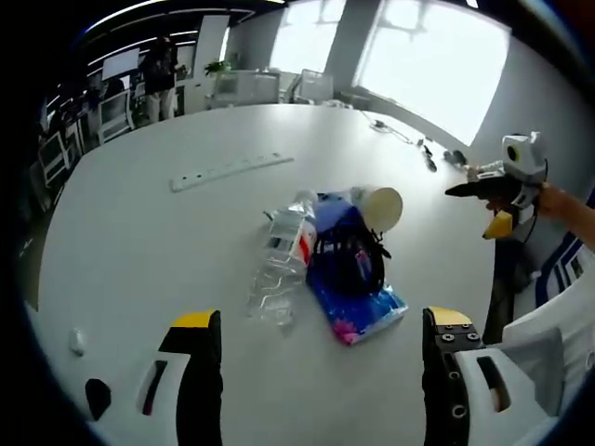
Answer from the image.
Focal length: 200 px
How far into the scene is the point at 348,105, counting from the camera? [centimetres] Leave out the unit. -> 185.6
Depth estimate for the point at 339,294, please. [centimetres] Leave out the unit. -> 22.7
For this image, determine the depth of the point at 289,350. [centimetres] Leave out the unit. -> 18.1
Is it the point at 304,285 or the point at 375,216 that's farther from the camera? -> point at 375,216
depth of the point at 190,123
[centimetres] Leave out the unit. -> 54.7
what depth is the point at 337,203 at
[centimetres] Leave out the unit. -> 35.9
